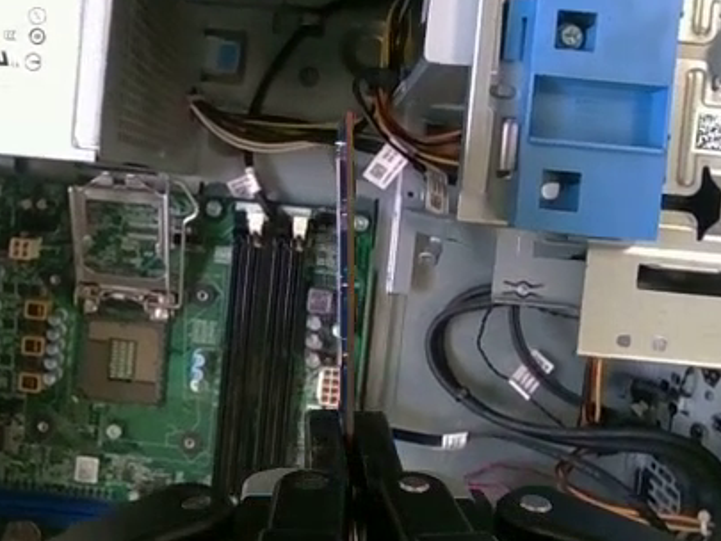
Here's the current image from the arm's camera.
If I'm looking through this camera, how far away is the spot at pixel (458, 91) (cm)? About 24.4 cm.
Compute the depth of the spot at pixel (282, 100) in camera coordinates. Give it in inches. About 13.6 in.
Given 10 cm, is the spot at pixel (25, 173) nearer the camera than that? No.
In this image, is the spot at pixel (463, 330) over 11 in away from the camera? Yes.
